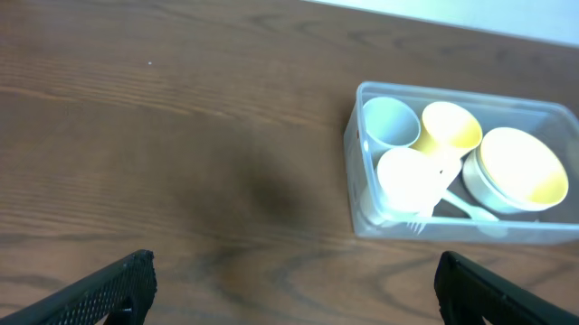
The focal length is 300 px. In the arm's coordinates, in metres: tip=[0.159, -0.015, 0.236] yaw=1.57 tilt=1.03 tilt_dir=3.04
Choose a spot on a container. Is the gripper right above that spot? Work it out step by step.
Container: pixel (545, 227)
Going straight down, the gripper lands: below the picture
Error right in the picture ≈ 0.305 m
Error up in the picture ≈ 0.093 m
Picture right, in the arm's axes = (cos(yaw), sin(yaw)) = (cos(1.57), sin(1.57)) = (0.001, 1.000)
Picture up, in the arm's axes = (-sin(yaw), cos(yaw)) = (-1.000, 0.001)
Move = error right × picture right + error up × picture up = 0.305 × (0.001, 1.000) + 0.093 × (-1.000, 0.001) = (-0.093, 0.305) m
Goal = tip + move = (0.159, -0.015) + (-0.093, 0.305) = (0.066, 0.290) m
Length of the move = √((-0.093)² + 0.305²) = 0.319 m
Lined up (within 0.02 m)? 0.319 ≥ 0.02, so no
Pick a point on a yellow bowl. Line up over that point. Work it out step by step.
Yellow bowl: pixel (523, 167)
Going straight down, the gripper lands: below the picture
Error right in the picture ≈ 0.354 m
Error up in the picture ≈ 0.195 m
Picture right, in the arm's axes = (cos(yaw), sin(yaw)) = (cos(1.57), sin(1.57)) = (0.001, 1.000)
Picture up, in the arm's axes = (-sin(yaw), cos(yaw)) = (-1.000, 0.001)
Move = error right × picture right + error up × picture up = 0.354 × (0.001, 1.000) + 0.195 × (-1.000, 0.001) = (-0.195, 0.354) m
Goal = tip + move = (0.159, -0.015) + (-0.195, 0.354) = (-0.036, 0.339) m
Length of the move = √((-0.195)² + 0.354²) = 0.404 m
Already lined up (within 0.02 m)? 0.404 ≥ 0.02, so no
